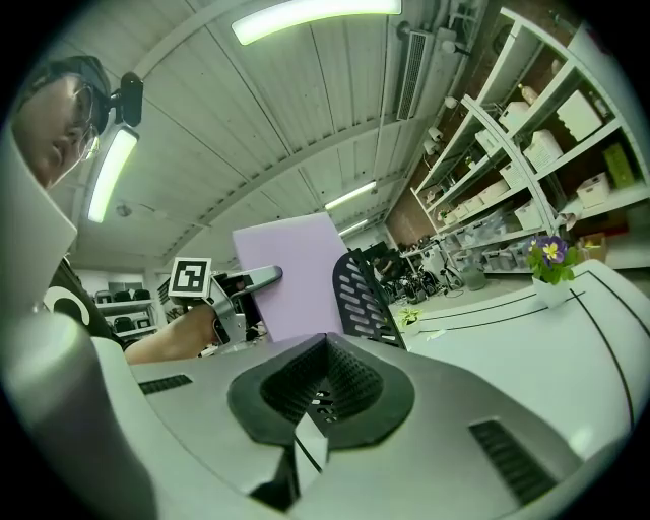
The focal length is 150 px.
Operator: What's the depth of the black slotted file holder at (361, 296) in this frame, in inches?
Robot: 12.6 inches
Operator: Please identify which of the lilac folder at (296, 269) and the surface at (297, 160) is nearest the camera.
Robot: The lilac folder at (296, 269)
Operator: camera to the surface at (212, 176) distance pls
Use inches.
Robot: 66.3 inches
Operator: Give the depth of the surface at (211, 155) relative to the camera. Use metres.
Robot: 1.413 metres
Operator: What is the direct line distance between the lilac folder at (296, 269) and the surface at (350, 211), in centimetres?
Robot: 502.7 centimetres
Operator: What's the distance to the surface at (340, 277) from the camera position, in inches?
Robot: 12.5 inches
